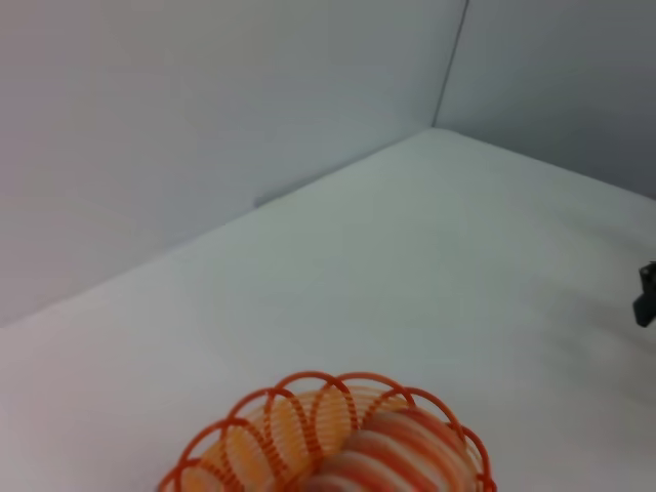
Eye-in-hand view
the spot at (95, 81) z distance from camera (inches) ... 14.9
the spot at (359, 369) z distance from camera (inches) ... 16.1
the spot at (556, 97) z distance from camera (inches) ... 30.5
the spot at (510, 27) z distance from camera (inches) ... 30.0
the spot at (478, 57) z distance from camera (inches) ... 31.4
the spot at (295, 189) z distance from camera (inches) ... 25.0
